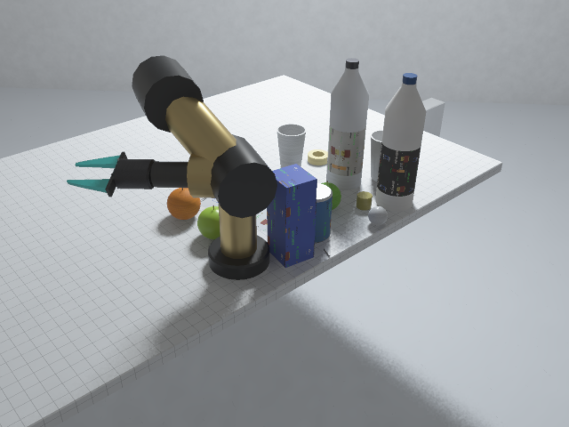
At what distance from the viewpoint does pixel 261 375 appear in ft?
6.769

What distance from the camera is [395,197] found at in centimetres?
137.3

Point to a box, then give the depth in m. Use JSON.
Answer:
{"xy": [292, 216], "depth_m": 1.149}

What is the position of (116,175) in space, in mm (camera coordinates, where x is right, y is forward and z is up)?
(-265, 949, 60)

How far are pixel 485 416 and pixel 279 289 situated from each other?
113.1cm

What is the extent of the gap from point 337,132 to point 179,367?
1.118 meters

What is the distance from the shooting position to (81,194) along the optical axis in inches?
56.71

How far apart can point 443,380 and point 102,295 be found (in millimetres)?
1348

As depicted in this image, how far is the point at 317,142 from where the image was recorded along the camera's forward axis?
5.552ft

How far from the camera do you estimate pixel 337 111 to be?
4.500ft

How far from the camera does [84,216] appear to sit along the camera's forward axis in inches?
53.47

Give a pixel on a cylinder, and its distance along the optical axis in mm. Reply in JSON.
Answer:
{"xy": [364, 200], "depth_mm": 1377}

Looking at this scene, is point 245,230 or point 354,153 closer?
point 245,230

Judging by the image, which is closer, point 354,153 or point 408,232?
point 354,153

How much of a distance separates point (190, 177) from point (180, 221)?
447mm

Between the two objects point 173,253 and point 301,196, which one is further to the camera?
point 173,253

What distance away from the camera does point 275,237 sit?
1.206 metres

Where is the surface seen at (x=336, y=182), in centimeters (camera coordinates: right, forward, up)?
(12.7, 146.6, 7.5)

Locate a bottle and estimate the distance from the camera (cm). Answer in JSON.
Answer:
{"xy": [348, 128], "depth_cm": 138.2}

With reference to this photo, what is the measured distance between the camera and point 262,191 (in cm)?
91.1
